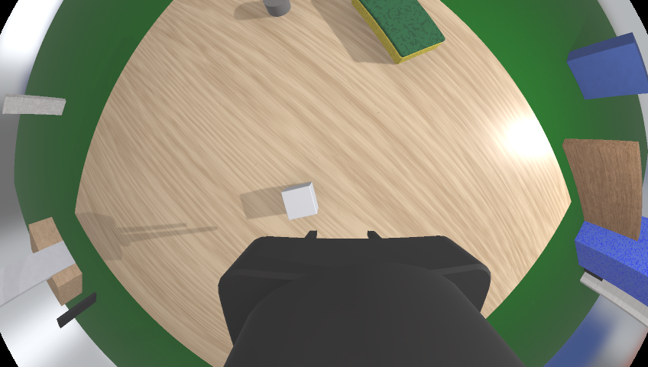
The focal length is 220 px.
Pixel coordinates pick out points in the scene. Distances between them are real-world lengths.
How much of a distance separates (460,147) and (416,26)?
15.5 cm

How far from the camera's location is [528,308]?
1.036 m

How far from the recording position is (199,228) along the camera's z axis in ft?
0.863

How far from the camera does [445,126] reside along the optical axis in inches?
9.24

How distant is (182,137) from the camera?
9.68 inches

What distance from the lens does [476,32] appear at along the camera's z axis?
79.5 cm

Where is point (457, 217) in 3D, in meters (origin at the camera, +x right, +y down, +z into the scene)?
(0.173, 0.044, 0.250)

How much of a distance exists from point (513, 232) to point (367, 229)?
0.247 m

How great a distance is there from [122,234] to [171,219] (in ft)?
0.480

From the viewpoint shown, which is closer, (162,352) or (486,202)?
(486,202)

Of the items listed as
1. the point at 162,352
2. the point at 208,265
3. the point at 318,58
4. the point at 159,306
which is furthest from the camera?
the point at 162,352

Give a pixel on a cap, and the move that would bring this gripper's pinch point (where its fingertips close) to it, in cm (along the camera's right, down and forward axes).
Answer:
(277, 7), offset (-6.8, -24.5, 3.3)

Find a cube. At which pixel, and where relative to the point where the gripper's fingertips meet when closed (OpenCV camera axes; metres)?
(299, 200), offset (-0.038, -0.021, 0.055)

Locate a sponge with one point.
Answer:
(400, 27)

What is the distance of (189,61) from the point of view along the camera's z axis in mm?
230

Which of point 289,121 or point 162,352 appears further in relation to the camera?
point 162,352

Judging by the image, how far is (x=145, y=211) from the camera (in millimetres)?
264

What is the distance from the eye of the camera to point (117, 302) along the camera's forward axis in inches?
45.12

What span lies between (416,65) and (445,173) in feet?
0.446

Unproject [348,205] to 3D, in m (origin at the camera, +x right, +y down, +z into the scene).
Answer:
(0.028, 0.025, 0.252)
